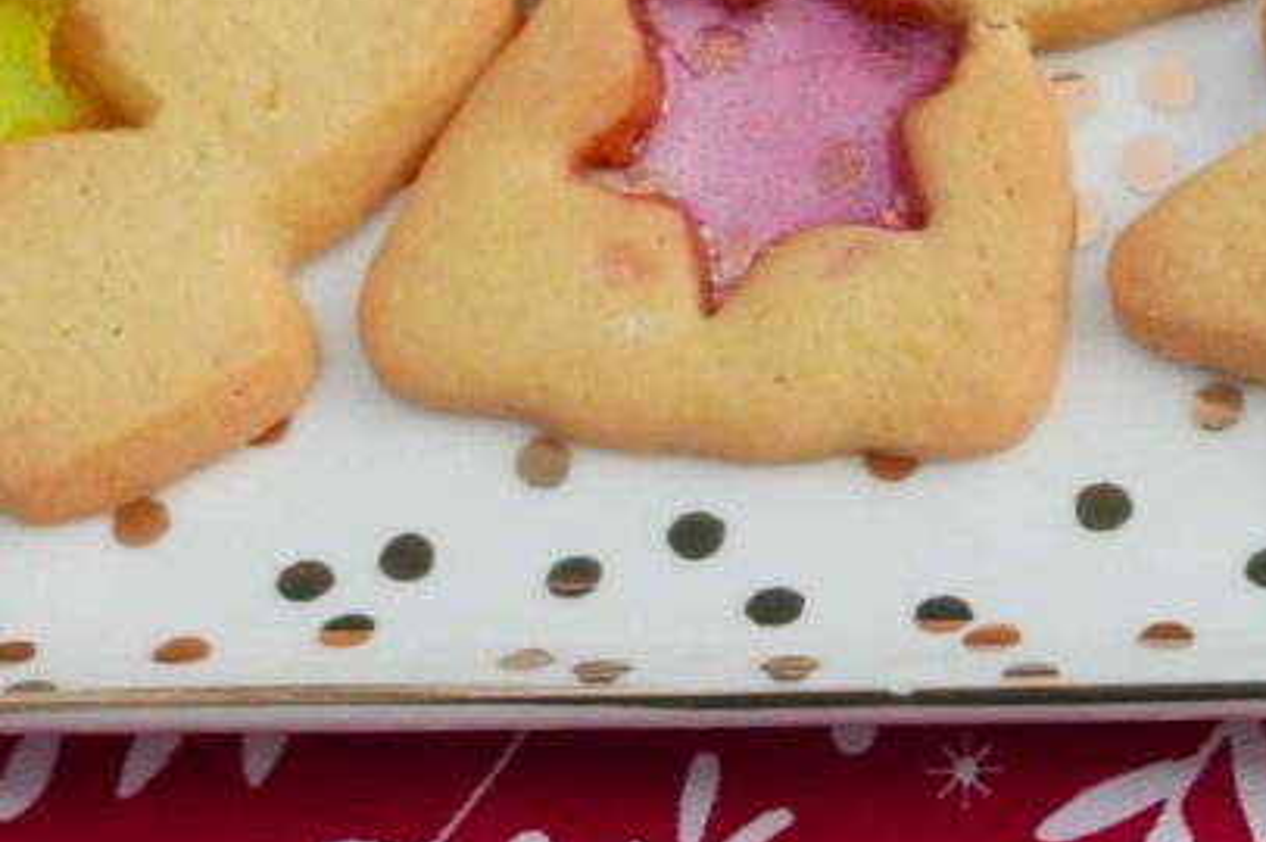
<question>Could you estimate how far the stained glass cookie near (793, 17) is from the camera, in inches? Don't use digits.</question>
<answer>fourteen inches</answer>
<question>For this image, determine the depth of the pink star candy center near (774, 110). Answer in inches. Don't use digits.</question>
<answer>thirteen inches</answer>
<question>Determine the distance from the stained glass cookie near (793, 17) to point (444, 10). Answer in inches. Don't use digits.</question>
<answer>one inch</answer>
<question>Please report the distance between the lens and point (444, 10). Answer in inches. Don't use digits.</question>
<answer>thirteen inches</answer>
